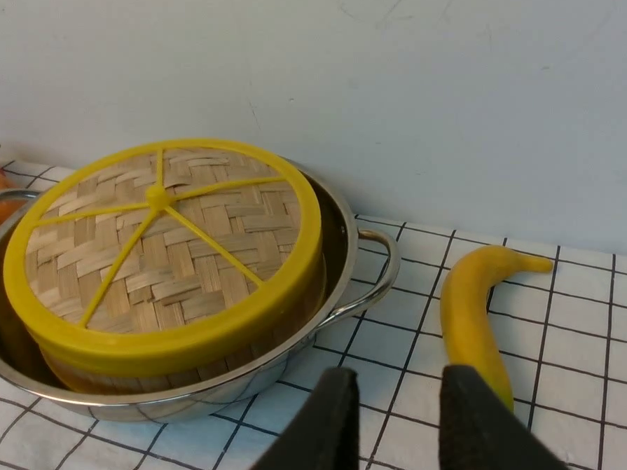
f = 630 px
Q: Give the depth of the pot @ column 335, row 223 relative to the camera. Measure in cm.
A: Around 51.0 centimeters
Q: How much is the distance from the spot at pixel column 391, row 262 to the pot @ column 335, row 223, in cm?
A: Around 8.3 centimeters
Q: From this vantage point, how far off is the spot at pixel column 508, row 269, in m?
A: Around 0.523 meters
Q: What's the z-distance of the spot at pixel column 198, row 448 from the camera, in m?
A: Around 0.436 meters
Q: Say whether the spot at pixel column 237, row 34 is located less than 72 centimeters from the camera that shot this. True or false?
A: True
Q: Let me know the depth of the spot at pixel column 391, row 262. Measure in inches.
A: Around 17.4 inches
